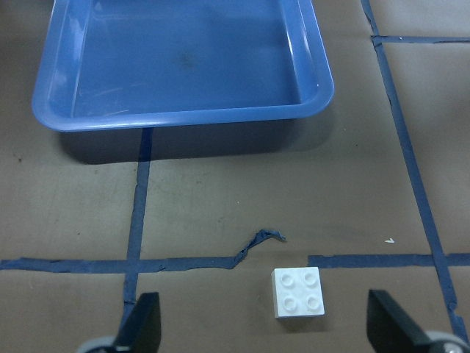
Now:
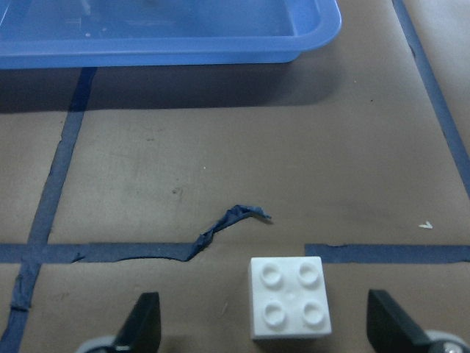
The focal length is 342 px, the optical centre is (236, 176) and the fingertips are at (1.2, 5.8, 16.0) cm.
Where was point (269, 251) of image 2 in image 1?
[285, 261]
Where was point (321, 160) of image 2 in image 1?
[319, 194]
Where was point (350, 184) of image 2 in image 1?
[339, 212]
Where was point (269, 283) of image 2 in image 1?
[286, 285]
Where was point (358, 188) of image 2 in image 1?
[344, 214]
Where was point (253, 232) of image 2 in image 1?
[274, 248]
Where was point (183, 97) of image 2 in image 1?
[219, 148]
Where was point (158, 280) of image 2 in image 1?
[214, 282]
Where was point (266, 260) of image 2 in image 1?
[284, 270]
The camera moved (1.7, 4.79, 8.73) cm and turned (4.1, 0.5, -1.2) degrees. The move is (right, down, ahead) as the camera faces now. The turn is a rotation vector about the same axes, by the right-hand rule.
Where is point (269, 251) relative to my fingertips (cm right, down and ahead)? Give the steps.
Match in image 1: (285, 261)
Lens distortion: small
With the camera's turn undone = (285, 261) rotated by (-4.1, -0.5, 1.2) degrees = (281, 288)
Disparity in y = 288 - 251 = 37 px
Pixels from centre = 288 - 176 = 112 px
Depth = (focal length × move down - pixels from centre × move ahead) / disparity = (342 × 4.79 - 112 × 8.73) / 37 = (1638.18 - 977.76) / 37 = 660.42 / 37 = 17.8 cm
Right of the camera = (x - centre x) × depth / focal length = (269 - 236) × 17.8 / 342 = 1.7 cm
Down from the camera = (y - centre y) × depth / focal length = (251 - 176) × 17.8 / 342 = 3.9 cm
From the fingertips = (right, down, depth) - fingertips = (1.7, 3.9, 17.8) - (1.2, 5.8, 16.0) = (0.5, -1.9, 1.8) cm
Between the fingers? no
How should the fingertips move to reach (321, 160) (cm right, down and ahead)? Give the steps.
Match in image 1: (319, 194)
Lens distortion: small
With the camera's turn undone = (319, 194) rotated by (-4.1, -0.5, 1.2) degrees = (316, 220)
Disparity in y = 220 - 160 = 60 px
Pixels from centre = 220 - 176 = 44 px
Depth = (focal length × move down - pixels from centre × move ahead) / disparity = (342 × 4.79 - 44 × 8.73) / 60 = (1638.18 - 384.12) / 60 = 1254.06 / 60 = 20.9 cm
Right of the camera = (x - centre x) × depth / focal length = (321 - 236) × 20.9 / 342 = 5.2 cm
Down from the camera = (y - centre y) × depth / focal length = (160 - 176) × 20.9 / 342 = -1.0 cm
From the fingertips = (right, down, depth) - fingertips = (5.2, -1.0, 20.9) - (1.2, 5.8, 16.0) = (4.0, -6.8, 4.9) cm
Between the fingers? no
